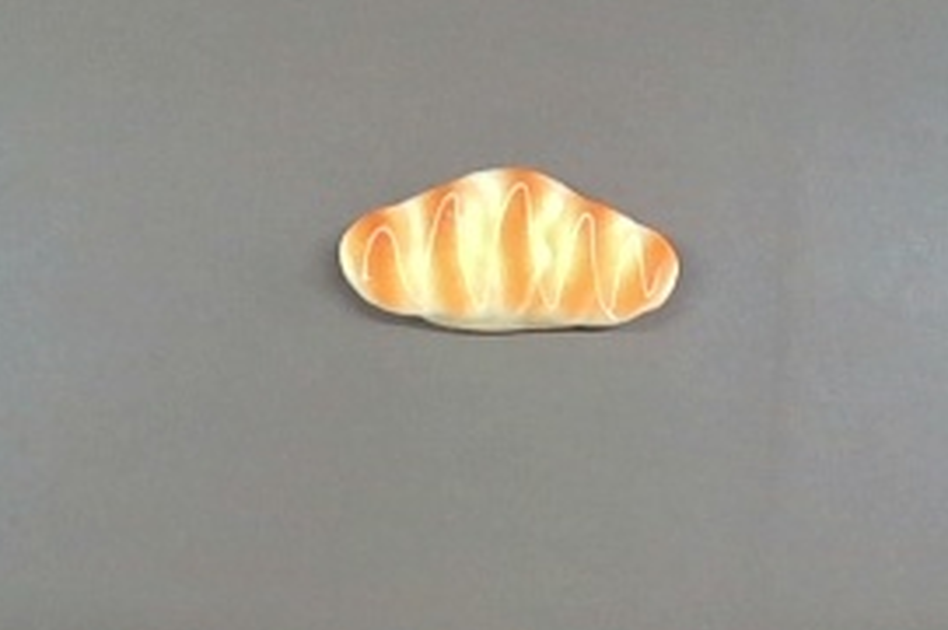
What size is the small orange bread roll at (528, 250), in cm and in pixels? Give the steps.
Actual size ≈ 13.0 cm
Edges: (341, 250), (673, 250)
Apparent size = 673 - 341 = 332 px
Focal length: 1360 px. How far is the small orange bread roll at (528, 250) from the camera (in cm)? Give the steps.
Depth = focal length × actual size / apparent size = 1360 × 13.0 / 332 = 53.3 cm
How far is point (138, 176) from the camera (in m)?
0.551
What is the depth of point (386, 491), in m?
0.555
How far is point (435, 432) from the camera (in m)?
0.554
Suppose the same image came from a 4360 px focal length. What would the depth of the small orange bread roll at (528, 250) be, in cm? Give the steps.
Depth = focal length × actual size / apparent size = 4360 × 13.0 / 332 = 170.7 cm
